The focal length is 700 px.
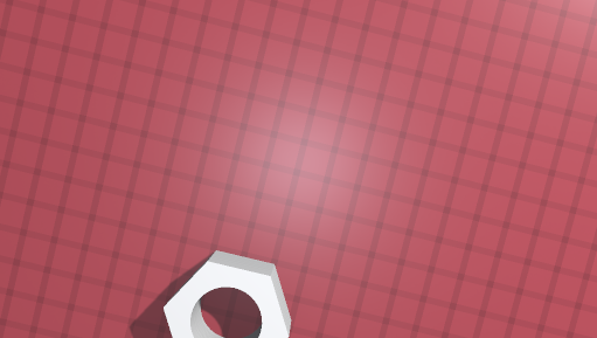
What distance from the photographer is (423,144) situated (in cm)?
25.6

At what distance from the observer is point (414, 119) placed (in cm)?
25.5

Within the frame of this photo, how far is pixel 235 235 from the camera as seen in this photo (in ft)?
0.855

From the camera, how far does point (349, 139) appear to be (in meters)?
0.257

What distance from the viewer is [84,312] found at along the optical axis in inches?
10.41

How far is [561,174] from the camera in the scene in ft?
0.836

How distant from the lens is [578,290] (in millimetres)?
258

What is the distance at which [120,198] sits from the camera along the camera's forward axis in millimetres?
261

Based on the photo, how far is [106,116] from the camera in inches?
10.19

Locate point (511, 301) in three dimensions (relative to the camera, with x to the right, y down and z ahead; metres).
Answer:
(0.080, 0.050, 0.259)
